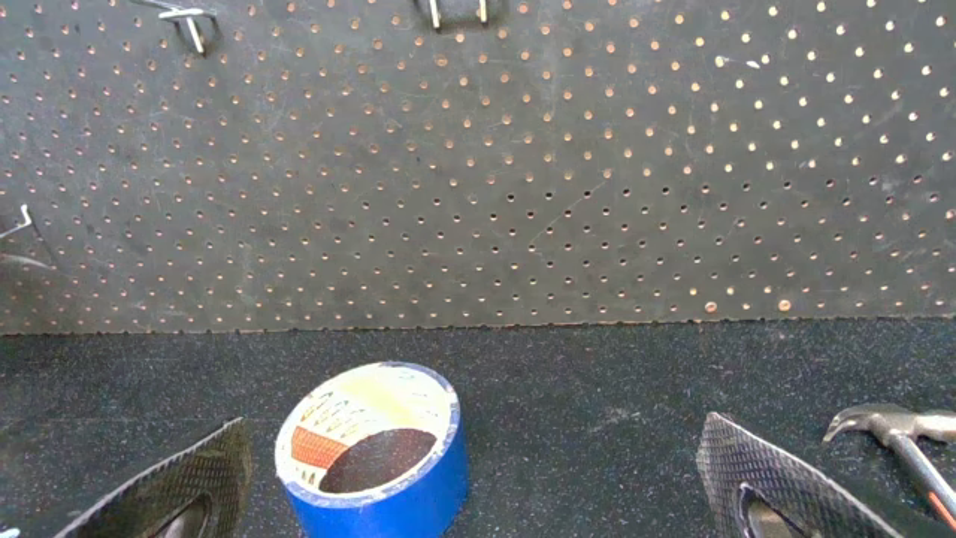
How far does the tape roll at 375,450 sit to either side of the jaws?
Left: 61mm.

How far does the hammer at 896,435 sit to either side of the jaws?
Right: 211mm.

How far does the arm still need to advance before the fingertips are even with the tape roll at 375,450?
Roughly 129mm.

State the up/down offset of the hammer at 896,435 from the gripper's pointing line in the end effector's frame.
Down: 115mm.

